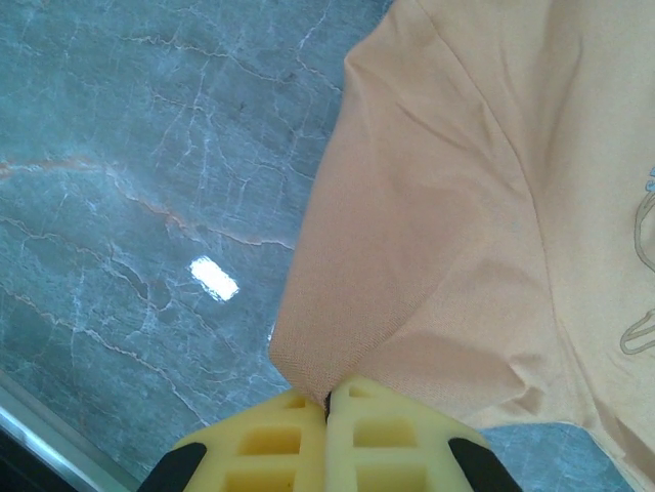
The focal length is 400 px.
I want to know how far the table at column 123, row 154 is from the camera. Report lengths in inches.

Approximately 6.9 inches

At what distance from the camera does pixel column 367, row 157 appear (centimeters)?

Approximately 15.5 centimeters

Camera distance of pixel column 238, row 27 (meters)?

Approximately 0.162 meters

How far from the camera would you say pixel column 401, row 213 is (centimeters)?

Approximately 15.7 centimeters

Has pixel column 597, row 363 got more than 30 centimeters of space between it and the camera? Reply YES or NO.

NO

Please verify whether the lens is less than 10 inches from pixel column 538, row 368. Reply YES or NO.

YES

